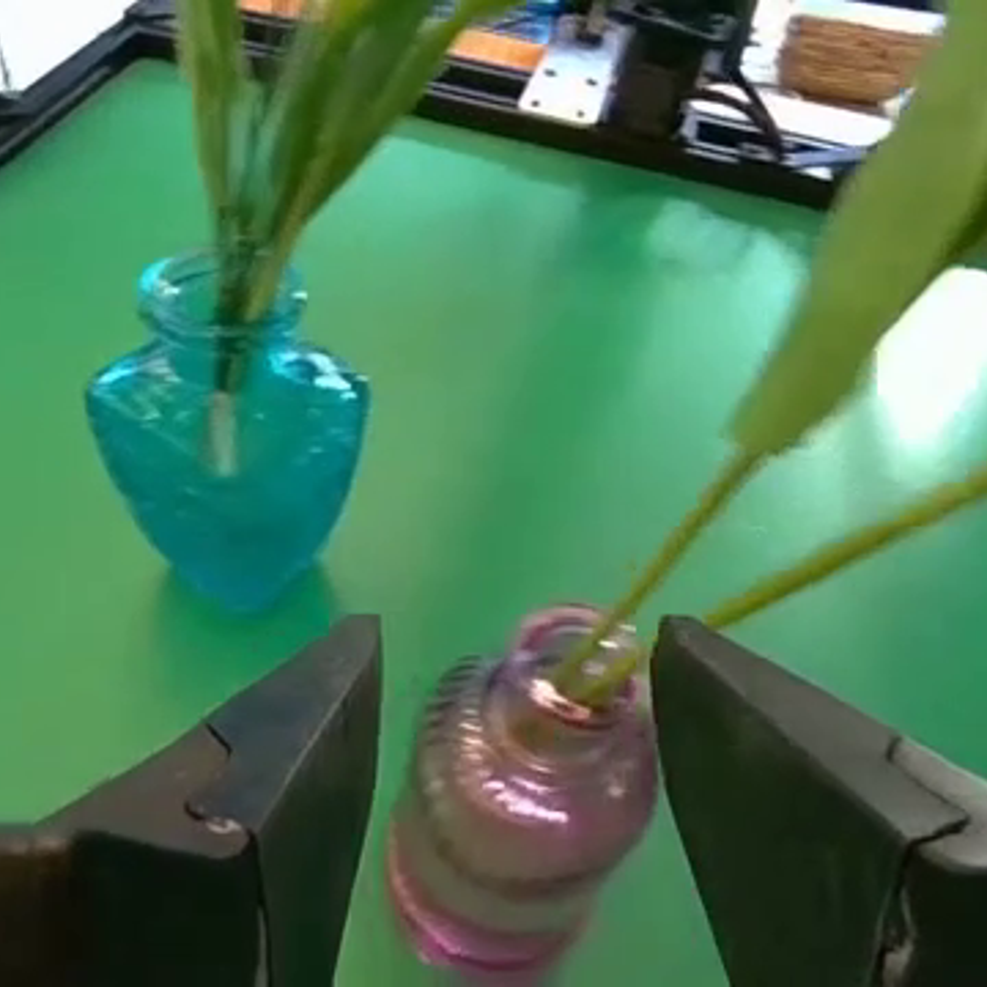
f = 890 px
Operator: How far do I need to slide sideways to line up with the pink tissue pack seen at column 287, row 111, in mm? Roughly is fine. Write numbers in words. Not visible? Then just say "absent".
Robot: absent
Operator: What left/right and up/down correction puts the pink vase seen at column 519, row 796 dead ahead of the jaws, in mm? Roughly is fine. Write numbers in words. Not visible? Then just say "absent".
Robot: Nine millimetres right; sixty-one millimetres down
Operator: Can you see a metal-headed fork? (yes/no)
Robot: No
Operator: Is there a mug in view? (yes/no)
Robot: No
